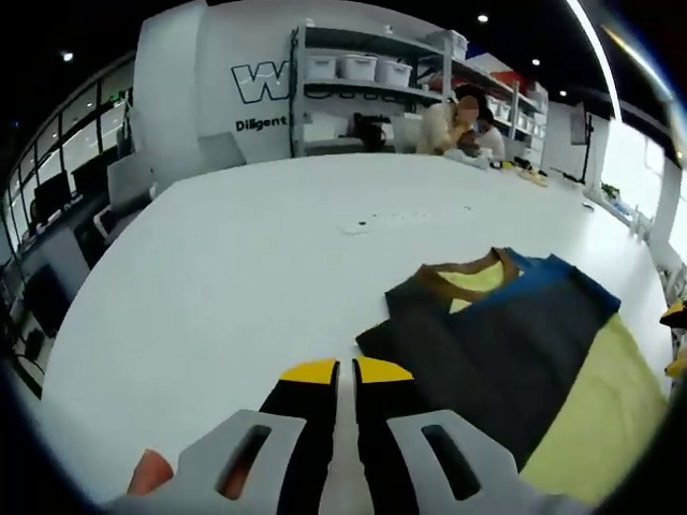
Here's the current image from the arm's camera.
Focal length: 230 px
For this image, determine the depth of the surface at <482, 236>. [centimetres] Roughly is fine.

29

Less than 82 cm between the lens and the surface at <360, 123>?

No.

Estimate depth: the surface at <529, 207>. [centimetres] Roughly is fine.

45

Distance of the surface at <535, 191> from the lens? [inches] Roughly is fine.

24

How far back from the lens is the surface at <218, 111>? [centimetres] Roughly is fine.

164

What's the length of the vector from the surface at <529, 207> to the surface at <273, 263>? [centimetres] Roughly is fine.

61

